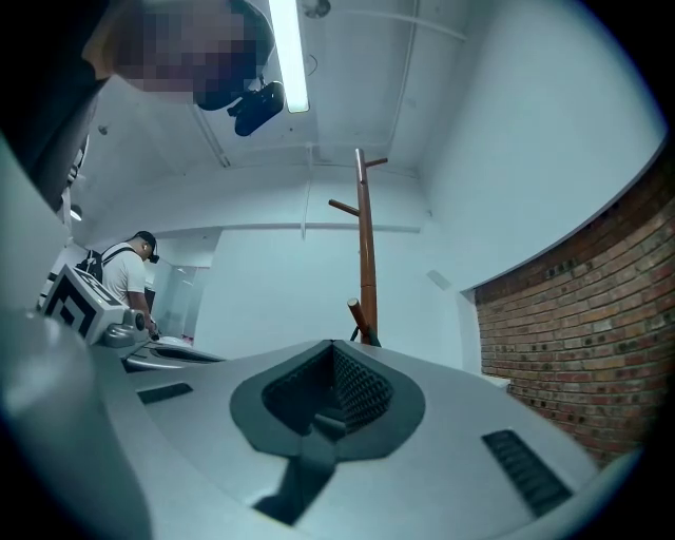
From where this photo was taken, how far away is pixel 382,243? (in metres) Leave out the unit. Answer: 1.57
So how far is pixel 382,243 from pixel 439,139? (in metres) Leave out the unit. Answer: 1.40
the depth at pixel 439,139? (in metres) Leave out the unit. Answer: 1.32
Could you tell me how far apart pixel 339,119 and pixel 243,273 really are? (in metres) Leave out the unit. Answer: 2.06
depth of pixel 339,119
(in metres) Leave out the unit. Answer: 1.50
